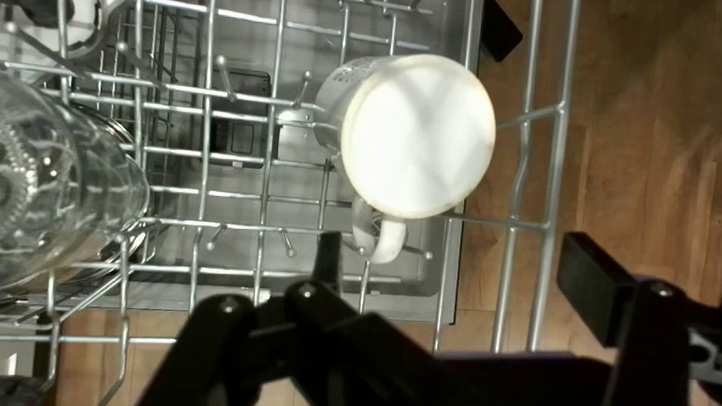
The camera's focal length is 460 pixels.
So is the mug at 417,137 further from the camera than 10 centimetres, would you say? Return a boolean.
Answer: True
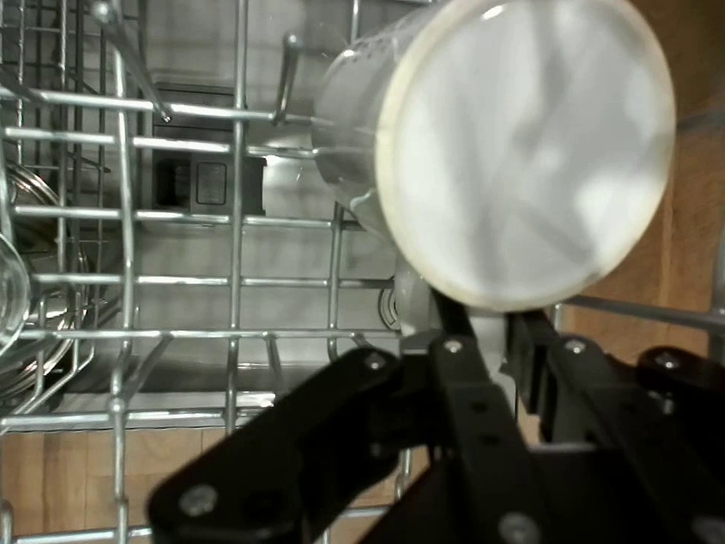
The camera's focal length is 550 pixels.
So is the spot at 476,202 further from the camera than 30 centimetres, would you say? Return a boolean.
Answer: False
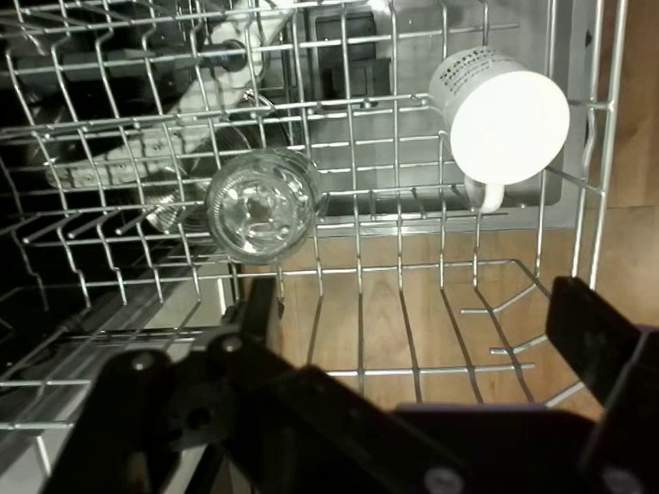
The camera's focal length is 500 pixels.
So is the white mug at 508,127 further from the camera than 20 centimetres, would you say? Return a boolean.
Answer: True
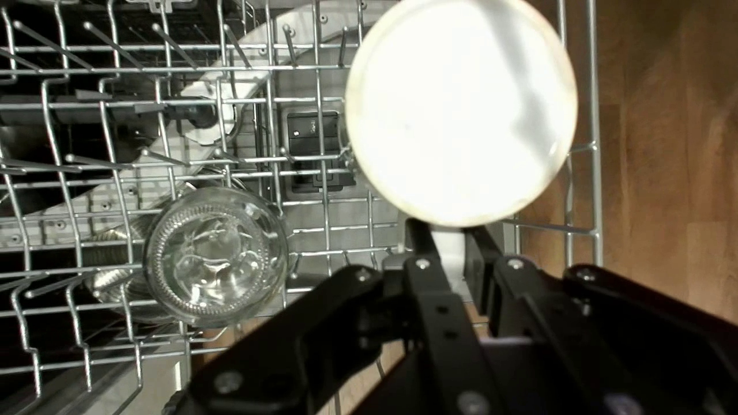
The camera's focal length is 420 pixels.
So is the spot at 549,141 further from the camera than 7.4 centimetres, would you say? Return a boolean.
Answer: True
